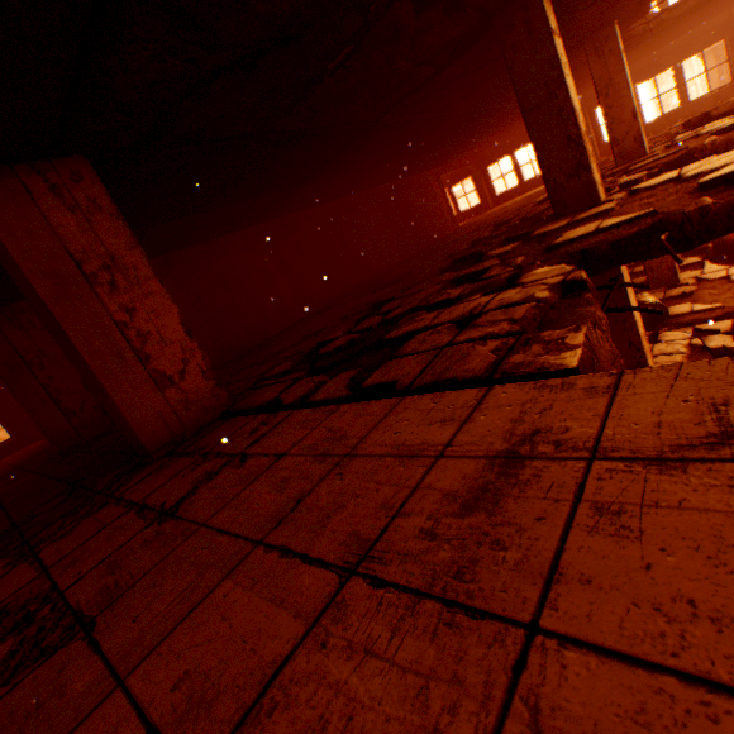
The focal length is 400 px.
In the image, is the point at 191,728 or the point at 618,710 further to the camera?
the point at 191,728

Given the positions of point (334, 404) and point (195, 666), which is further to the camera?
point (334, 404)

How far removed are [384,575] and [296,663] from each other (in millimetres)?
301

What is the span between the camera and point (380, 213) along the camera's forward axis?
1435 cm

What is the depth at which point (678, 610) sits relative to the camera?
0.73m

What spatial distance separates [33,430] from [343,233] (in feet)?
42.7

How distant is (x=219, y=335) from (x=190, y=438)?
242 inches

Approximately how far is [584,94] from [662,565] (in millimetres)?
21091

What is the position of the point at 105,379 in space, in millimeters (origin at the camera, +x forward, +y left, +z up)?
(3574, 2267, -105)

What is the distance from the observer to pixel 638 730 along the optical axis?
0.61 metres

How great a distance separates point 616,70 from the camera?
27.3ft

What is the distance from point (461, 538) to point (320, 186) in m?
9.95

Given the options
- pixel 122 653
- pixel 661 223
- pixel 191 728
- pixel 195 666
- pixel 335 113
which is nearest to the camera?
pixel 191 728

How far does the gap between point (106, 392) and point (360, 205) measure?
1173 cm

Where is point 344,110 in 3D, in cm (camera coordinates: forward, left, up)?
(575, 30, 361)

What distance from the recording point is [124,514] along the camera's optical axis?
2707mm

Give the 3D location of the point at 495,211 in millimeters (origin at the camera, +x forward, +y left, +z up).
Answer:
(16676, -5331, 6404)

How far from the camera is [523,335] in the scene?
2.34 metres

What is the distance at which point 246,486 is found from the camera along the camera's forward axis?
7.20 feet

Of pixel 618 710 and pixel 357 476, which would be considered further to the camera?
pixel 357 476

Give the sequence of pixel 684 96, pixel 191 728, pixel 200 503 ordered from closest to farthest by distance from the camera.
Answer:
pixel 191 728 → pixel 200 503 → pixel 684 96

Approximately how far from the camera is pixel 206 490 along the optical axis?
2.41 metres

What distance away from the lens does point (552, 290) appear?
9.71 feet
